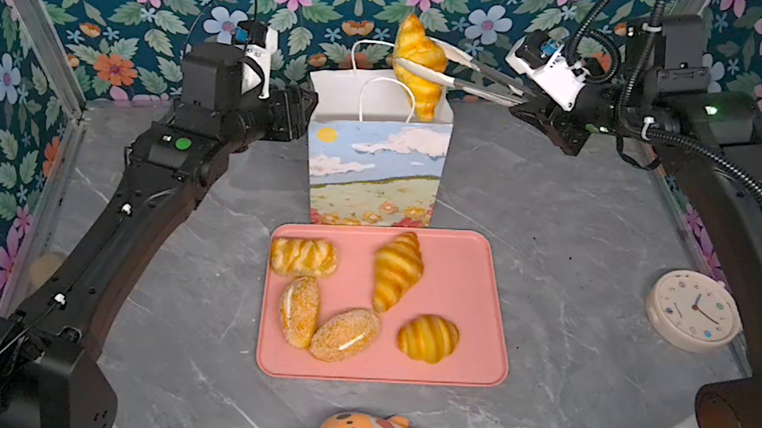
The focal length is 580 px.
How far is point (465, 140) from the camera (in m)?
1.177
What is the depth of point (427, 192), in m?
0.961
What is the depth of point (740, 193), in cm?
47.5
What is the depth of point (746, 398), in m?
0.446
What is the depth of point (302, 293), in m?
0.903
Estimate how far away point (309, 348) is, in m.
0.887
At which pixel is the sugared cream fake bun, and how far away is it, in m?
(342, 336), 0.866 m
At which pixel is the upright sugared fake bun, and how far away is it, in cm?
(300, 294), 90.2 cm
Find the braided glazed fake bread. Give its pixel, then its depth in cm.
(294, 256), 96.0 cm
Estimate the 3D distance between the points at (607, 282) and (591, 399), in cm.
20.6
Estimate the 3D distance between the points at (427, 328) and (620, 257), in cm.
39.4
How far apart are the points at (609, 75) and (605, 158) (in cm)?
57.9
